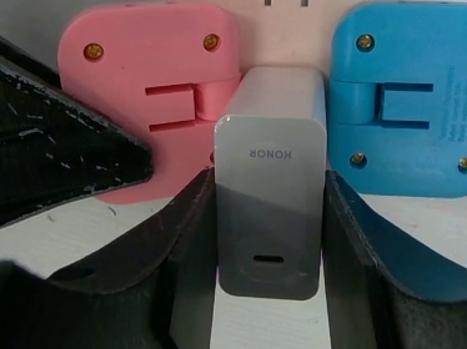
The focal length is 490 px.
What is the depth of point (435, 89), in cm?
15.8
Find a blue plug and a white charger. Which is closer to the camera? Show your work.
Blue plug: at (421, 71), depth ≈ 15.7 cm
White charger: at (271, 129), depth ≈ 12.4 cm
Depths: 12.4 < 15.7
Closer to the camera: white charger
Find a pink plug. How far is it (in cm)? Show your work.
Location: (155, 66)
Endpoints: (145, 3), (155, 199)
Size in pixels = √((155 − 145)² + (199 − 3)²) = 196 px
Physical size ≈ 6.6 cm
Distance from the camera = focal length × physical size ÷ size in pixels = 490 × 6.6 ÷ 196 = 16.5 cm
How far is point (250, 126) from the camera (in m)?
0.124
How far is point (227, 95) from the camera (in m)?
0.166
